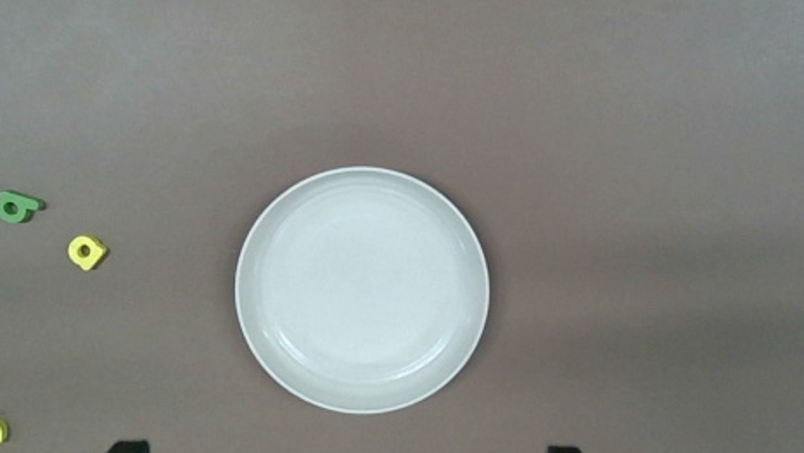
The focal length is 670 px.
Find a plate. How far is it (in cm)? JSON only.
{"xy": [362, 270], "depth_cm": 54.0}
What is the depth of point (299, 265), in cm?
53.8
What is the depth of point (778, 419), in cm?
55.6
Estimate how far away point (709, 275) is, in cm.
54.0
